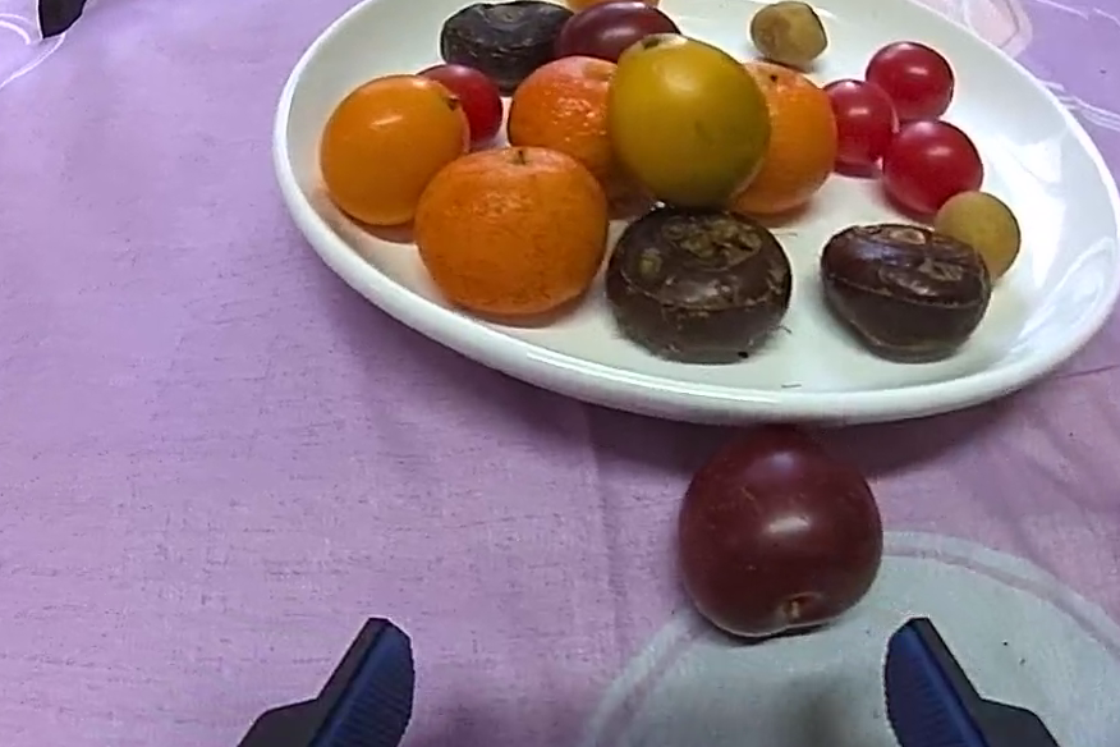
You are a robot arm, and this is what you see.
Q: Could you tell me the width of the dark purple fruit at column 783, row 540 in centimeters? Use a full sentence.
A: The dark purple fruit at column 783, row 540 is approximately 3.7 centimeters in width.
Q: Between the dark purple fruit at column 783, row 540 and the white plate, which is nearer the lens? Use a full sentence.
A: Measured from the camera, the closer of the white plate and the dark purple fruit at column 783, row 540 is the dark purple fruit.
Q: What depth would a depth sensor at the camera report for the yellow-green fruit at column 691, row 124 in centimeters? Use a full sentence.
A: The distance between the lens and the yellow-green fruit at column 691, row 124 is 16.3 centimeters.
